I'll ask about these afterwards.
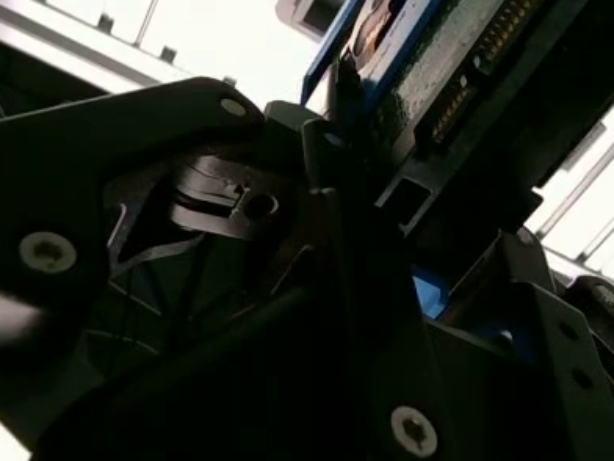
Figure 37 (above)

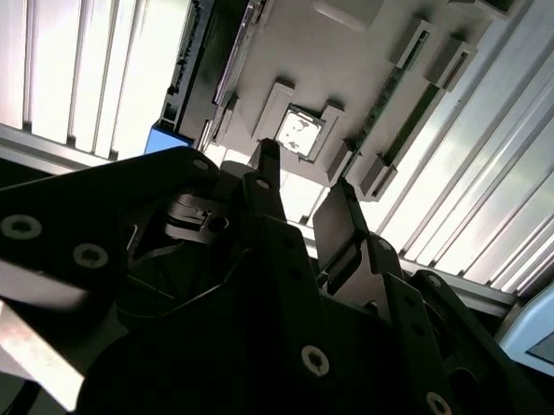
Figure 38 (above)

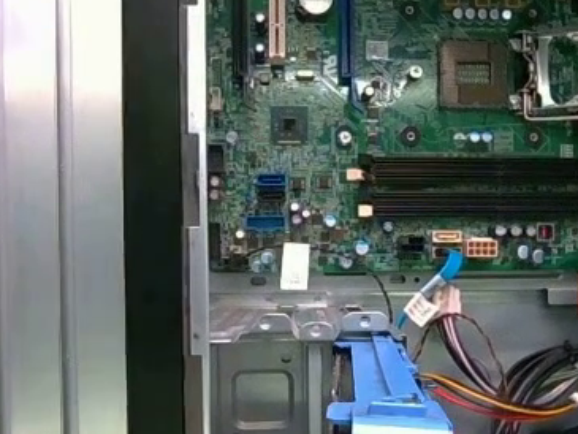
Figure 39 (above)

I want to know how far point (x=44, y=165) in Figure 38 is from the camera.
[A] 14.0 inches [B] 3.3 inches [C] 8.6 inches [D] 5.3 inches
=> [A] 14.0 inches
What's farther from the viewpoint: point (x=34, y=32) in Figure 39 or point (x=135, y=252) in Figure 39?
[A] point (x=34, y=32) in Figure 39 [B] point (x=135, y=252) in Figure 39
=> [A] point (x=34, y=32) in Figure 39
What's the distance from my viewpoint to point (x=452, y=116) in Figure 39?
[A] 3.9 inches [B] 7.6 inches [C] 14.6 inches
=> [C] 14.6 inches
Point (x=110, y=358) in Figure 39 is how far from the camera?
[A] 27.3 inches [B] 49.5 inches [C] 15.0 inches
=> [C] 15.0 inches
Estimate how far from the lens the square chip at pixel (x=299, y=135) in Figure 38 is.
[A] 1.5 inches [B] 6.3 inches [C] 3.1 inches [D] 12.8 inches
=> [D] 12.8 inches
